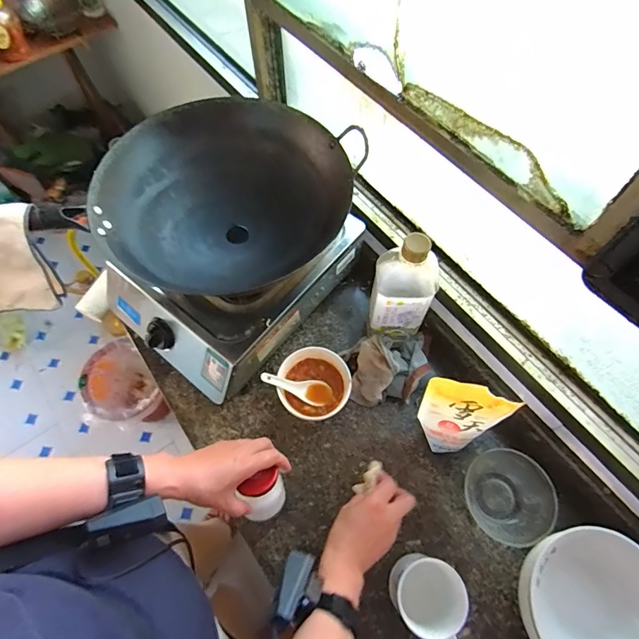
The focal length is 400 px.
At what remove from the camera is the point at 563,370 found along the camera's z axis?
1.858ft

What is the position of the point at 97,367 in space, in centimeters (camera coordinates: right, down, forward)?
(-69.7, 15.0, 126.1)

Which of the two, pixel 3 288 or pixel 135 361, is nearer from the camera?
pixel 3 288

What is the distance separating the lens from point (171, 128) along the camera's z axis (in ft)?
2.020

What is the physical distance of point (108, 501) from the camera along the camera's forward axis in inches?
16.13

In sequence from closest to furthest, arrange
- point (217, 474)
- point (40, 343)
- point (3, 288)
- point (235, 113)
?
point (217, 474) < point (3, 288) < point (235, 113) < point (40, 343)

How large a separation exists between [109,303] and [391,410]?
0.527 m

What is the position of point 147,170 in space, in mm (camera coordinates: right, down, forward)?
(-263, -228, 615)

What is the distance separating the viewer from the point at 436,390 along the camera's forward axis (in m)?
0.508

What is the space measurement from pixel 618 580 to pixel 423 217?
21.43 inches

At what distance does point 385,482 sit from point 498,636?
243 mm

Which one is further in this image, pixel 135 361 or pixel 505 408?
pixel 135 361

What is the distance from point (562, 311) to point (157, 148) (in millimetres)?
630

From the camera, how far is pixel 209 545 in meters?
0.959

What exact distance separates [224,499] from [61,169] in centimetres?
159.6

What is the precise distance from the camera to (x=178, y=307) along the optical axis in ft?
2.127

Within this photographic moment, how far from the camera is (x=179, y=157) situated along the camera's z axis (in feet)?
2.071

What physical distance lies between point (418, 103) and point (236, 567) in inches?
54.28

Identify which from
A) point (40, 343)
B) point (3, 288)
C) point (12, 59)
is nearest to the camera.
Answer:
point (3, 288)

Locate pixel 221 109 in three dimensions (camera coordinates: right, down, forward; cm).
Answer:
(-15.0, -32.3, 61.8)

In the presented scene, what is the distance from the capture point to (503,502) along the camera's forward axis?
59.5cm

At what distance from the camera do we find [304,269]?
2.097 feet
